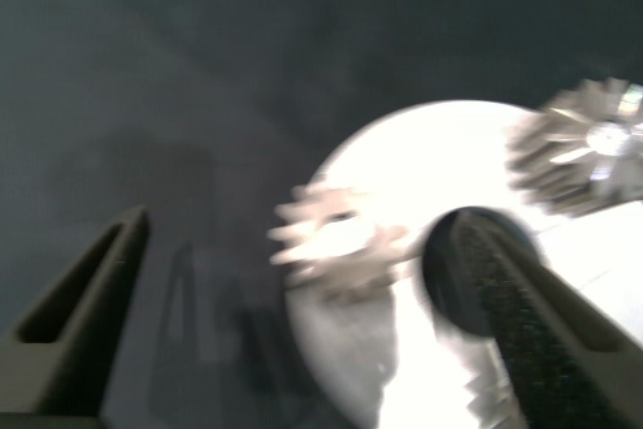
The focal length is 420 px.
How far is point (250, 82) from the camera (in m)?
0.18
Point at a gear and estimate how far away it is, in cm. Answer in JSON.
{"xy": [595, 148], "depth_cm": 13.6}
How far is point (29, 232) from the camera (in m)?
0.17
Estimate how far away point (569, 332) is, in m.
0.08
